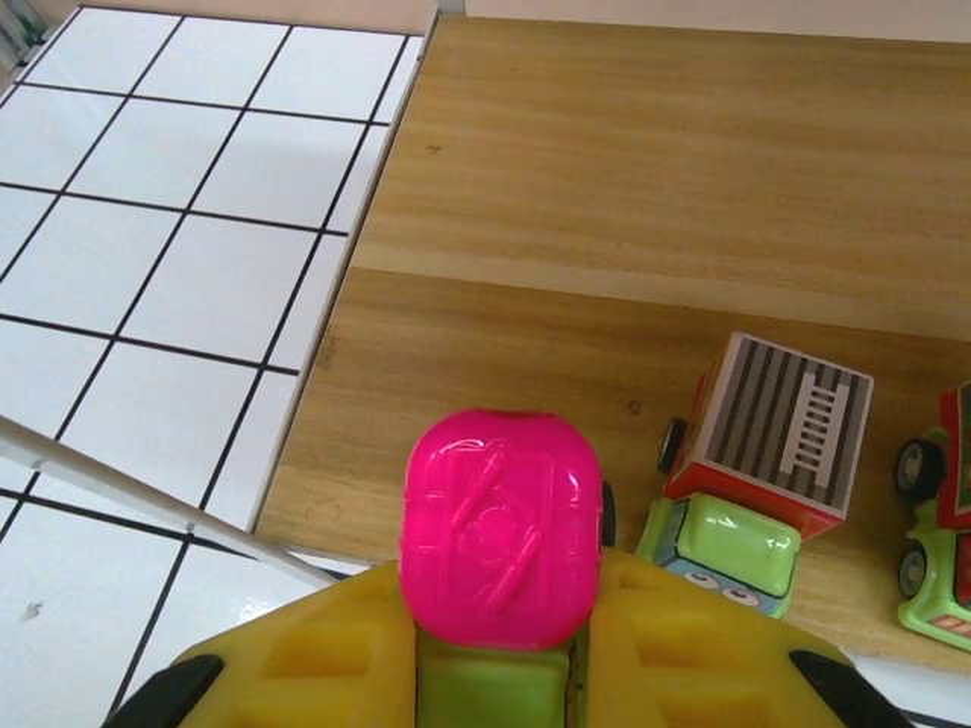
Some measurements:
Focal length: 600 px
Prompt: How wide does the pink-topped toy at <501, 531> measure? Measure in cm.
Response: To fit around the pink-topped toy at <501, 531>, the fingers should spread 2.3 cm.

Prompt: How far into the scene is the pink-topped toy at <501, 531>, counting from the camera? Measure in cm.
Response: From where the picture was taken, the pink-topped toy at <501, 531> is about 6.9 cm away.

